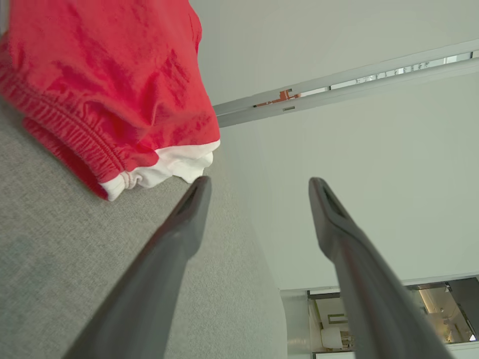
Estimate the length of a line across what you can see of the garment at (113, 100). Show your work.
Real span: about 12.7 cm
Endpoints: (6, 100), (209, 100)
Span in the image = 209 - 6 = 203 px
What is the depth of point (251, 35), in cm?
63.2
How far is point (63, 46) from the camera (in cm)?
11.5
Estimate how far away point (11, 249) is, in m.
0.119
